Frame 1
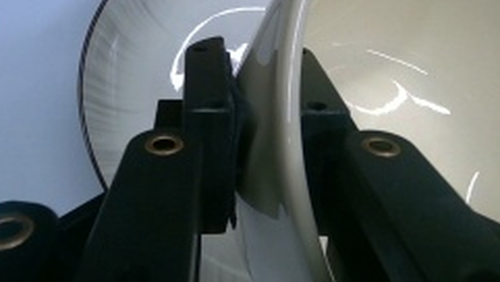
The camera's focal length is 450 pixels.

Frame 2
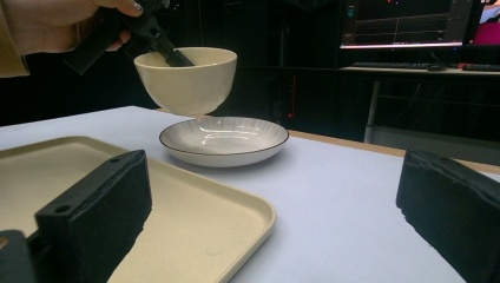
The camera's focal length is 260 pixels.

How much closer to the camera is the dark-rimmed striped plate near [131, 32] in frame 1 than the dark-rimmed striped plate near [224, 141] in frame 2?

21.9 centimeters

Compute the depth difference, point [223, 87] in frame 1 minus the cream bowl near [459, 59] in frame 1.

-4.9 centimeters

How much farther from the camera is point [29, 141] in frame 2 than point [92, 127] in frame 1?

24.3 centimeters

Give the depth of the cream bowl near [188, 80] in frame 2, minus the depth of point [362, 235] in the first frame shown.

20.5 centimeters

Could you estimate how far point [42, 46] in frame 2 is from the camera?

29.0 centimeters

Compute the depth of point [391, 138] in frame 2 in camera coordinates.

156.7 centimeters

